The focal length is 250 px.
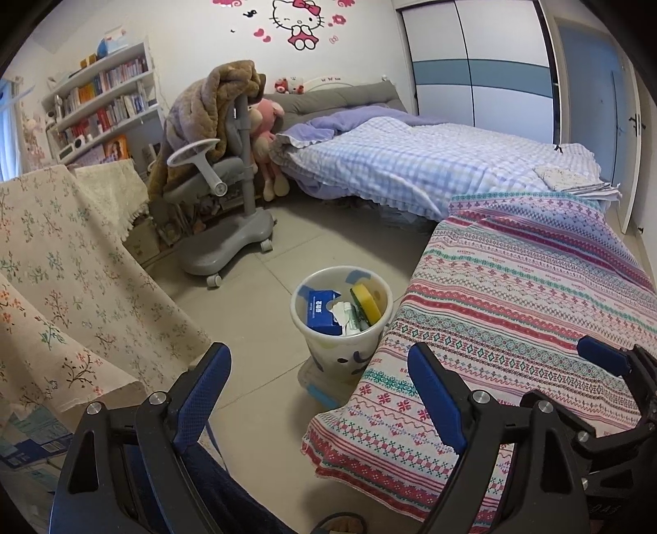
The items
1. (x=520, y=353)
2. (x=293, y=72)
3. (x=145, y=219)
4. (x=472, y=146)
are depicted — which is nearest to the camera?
(x=520, y=353)

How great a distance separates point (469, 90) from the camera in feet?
5.378

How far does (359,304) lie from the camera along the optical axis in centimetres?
47.9

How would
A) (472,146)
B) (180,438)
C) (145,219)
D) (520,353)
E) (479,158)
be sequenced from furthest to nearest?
(145,219) → (472,146) → (479,158) → (520,353) → (180,438)

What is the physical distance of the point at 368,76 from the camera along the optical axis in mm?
1854

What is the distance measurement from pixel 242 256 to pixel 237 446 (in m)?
0.918

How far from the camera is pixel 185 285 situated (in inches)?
43.73

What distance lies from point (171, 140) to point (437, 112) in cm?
263.6

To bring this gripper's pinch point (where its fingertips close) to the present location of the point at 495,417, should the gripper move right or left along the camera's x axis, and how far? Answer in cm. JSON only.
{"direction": "right", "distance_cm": 6.0}

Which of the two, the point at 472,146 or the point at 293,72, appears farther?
the point at 293,72

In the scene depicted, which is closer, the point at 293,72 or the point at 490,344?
the point at 490,344

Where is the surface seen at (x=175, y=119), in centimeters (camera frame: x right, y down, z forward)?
(-61.2, -65.7, 76.6)

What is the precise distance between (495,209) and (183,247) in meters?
1.312

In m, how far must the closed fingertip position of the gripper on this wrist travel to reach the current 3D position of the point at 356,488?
0.238

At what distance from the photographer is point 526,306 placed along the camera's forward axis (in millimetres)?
320

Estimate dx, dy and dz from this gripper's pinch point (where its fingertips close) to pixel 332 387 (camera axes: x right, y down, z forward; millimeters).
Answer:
(21, 190, 348)

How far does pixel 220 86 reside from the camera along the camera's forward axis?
758 millimetres

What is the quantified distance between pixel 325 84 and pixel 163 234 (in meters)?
1.745

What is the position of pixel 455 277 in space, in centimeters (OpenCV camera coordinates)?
(24.4, 0.0, 41.5)

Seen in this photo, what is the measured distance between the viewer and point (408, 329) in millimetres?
356

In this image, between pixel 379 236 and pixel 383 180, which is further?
pixel 379 236

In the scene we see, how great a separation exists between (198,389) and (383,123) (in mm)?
1634

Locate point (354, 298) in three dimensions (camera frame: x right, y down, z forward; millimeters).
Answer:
(64, 44, 499)

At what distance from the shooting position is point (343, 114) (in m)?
1.450

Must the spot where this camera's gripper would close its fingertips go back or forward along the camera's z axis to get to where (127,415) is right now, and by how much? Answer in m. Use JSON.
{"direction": "back", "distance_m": 0.066}

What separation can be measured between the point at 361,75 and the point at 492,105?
1.303 m

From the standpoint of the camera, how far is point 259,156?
148.5cm
